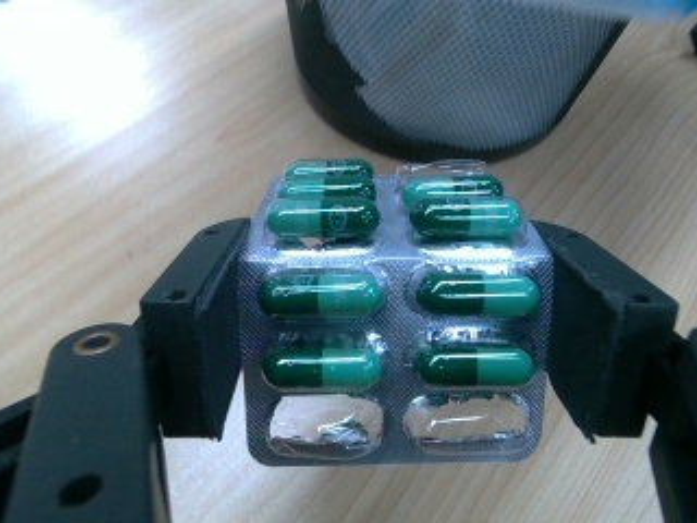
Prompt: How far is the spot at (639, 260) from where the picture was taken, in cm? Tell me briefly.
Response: The spot at (639, 260) has a depth from the camera of 25.0 cm.

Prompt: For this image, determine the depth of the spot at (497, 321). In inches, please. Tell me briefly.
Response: Relative to the camera, the spot at (497, 321) sits at a depth of 3.5 in.

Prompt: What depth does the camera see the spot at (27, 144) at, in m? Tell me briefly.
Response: The camera is separated from the spot at (27, 144) by 0.277 m.

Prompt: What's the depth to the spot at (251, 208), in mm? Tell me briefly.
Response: The spot at (251, 208) appears at a camera distance of 259 mm.

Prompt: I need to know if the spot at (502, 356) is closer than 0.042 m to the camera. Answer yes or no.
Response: no

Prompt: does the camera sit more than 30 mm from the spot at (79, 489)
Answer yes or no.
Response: yes

